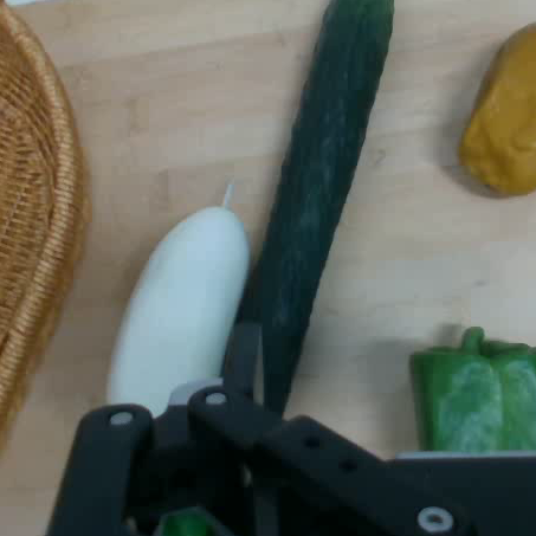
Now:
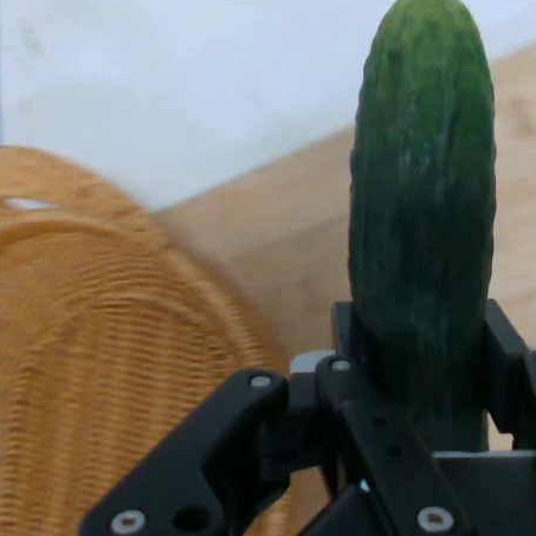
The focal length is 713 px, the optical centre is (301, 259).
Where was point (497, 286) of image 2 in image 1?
hidden
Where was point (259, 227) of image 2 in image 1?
[97, 43]
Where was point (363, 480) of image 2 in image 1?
on the gripper
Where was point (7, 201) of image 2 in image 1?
out of view
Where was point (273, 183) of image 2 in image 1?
[121, 6]
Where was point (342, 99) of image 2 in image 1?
out of view
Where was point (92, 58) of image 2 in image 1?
out of view
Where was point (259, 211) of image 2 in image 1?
[101, 28]
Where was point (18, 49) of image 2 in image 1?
out of view
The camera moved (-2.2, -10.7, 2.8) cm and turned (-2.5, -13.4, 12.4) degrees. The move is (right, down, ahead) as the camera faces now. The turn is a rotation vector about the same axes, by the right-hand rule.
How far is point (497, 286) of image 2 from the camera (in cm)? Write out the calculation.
Same point in image 1: hidden, so can't triangulate
Estimated depth ≈ 35.4 cm
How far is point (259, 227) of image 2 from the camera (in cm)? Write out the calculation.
Same point in image 1: (97, 43)
Lens distortion: small
Without the rotation = (97, 43) rotated by (2.5, 13.4, -12.4) degrees = (223, 49)
Disparity in y = 49 - 227 = -178 px
Pixels from centre = 49 - 259 = -210 px
Depth = (focal length * move down - pixels from centre * move ahead) / disparity = (713 * (-10.7) - (-210) * 2.8) / (-178) = (-7629.1 - (-588)) / (-178) = -7041.1 / (-178) = 39.6 cm
